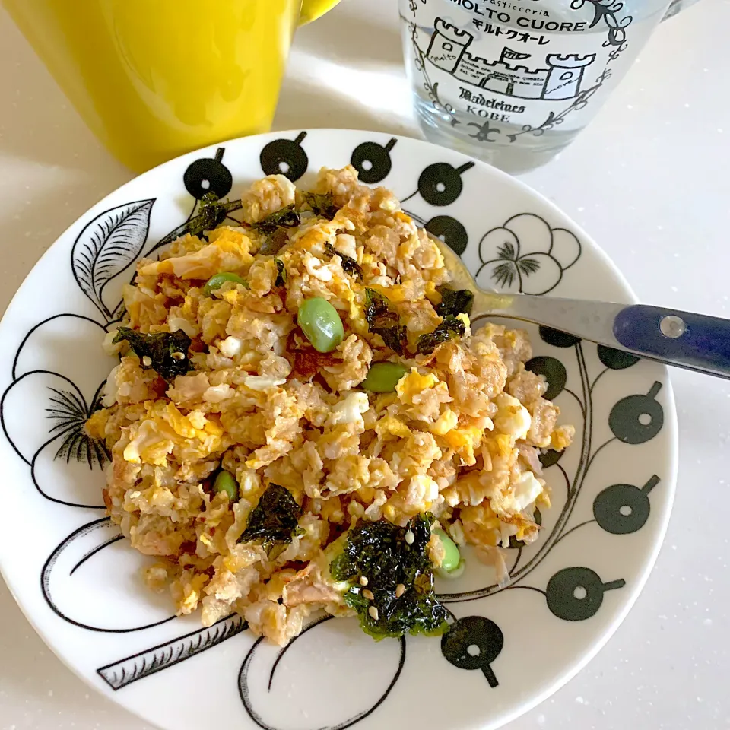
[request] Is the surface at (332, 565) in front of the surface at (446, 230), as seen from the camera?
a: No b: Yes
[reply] b
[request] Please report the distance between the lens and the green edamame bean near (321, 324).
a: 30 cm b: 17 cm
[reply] a
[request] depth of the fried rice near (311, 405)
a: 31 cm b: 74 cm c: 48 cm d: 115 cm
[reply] a
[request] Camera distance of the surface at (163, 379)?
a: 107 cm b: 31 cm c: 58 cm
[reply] b
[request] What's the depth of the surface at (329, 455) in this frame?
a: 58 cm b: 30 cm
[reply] b
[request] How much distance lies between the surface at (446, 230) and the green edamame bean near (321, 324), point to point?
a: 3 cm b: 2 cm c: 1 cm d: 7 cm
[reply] d
